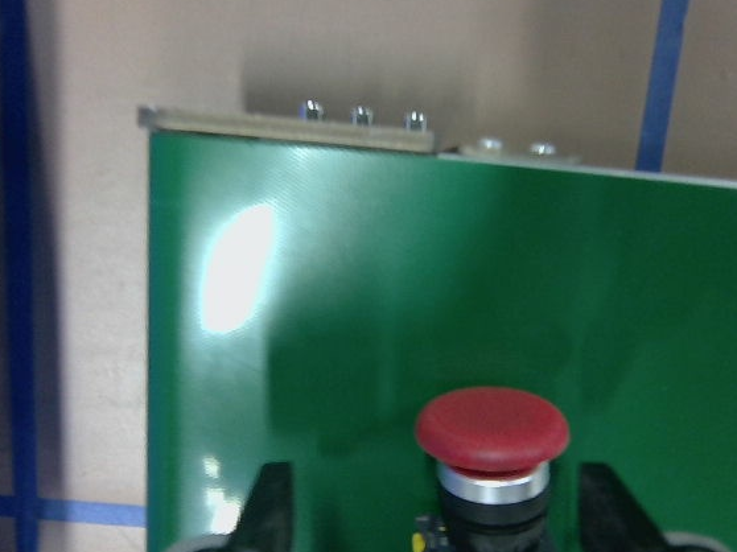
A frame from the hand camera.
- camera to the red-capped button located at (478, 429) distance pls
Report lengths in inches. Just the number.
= 6.4
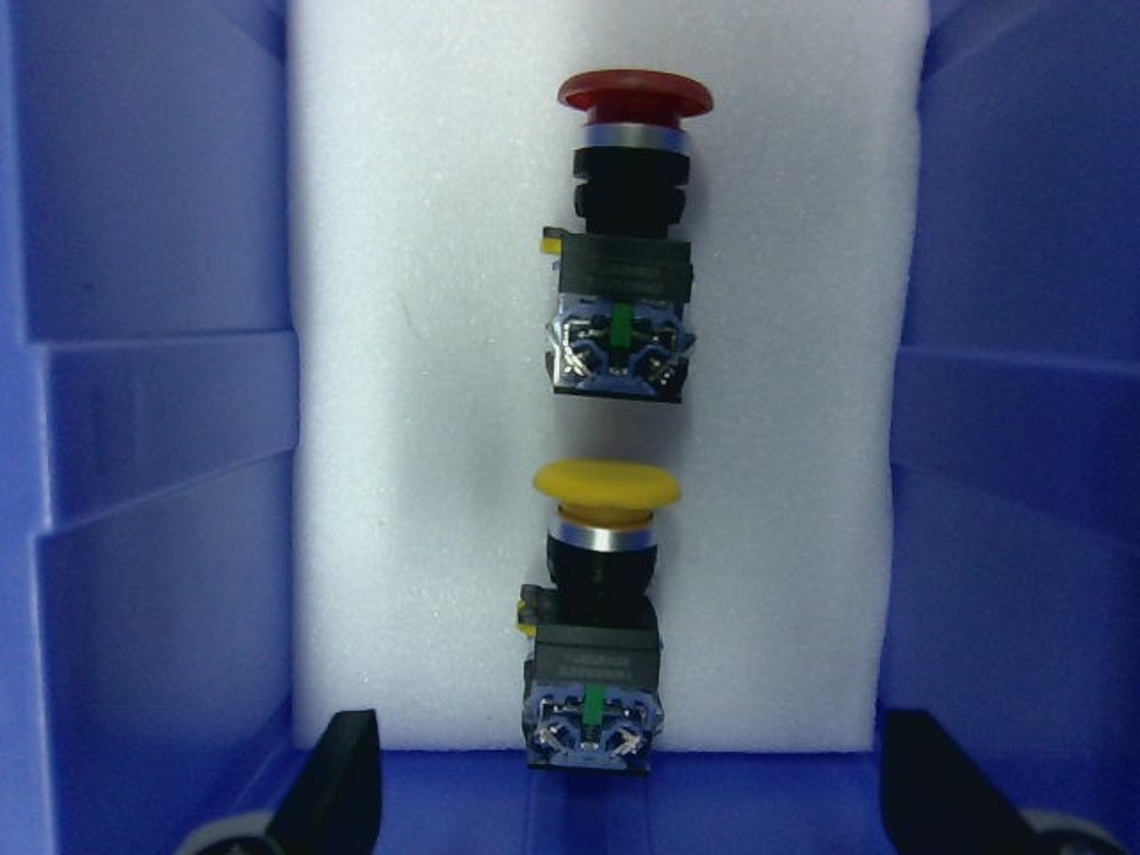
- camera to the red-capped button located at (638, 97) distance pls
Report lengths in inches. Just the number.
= 7.7
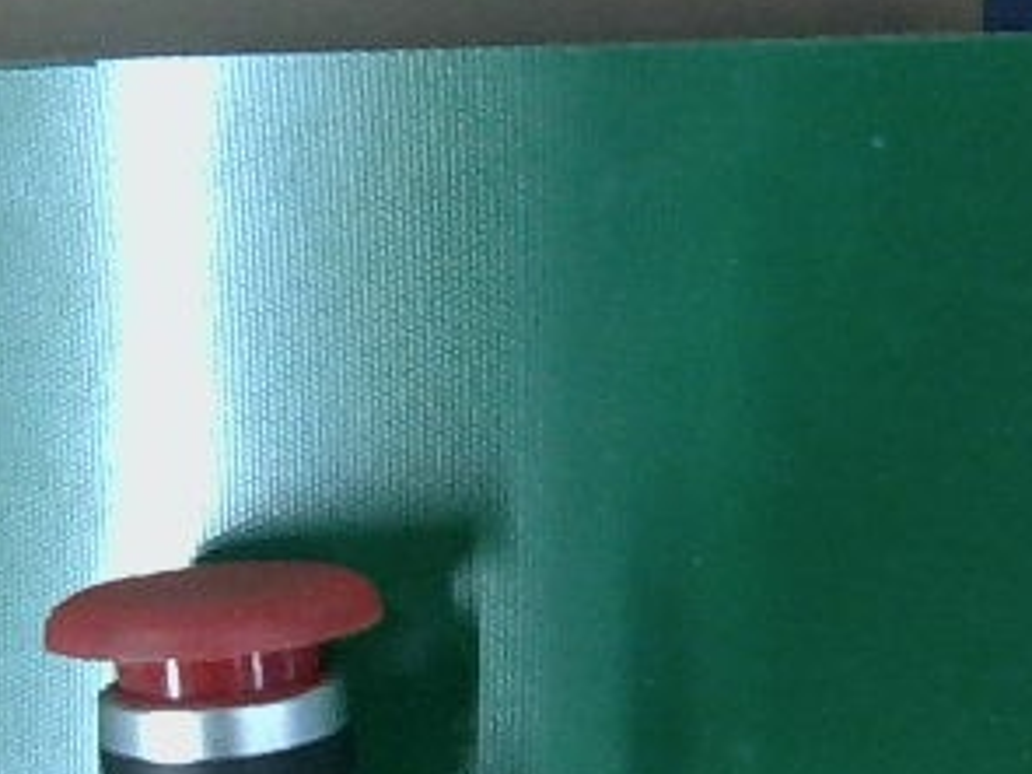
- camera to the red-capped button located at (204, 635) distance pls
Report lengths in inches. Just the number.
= 7.0
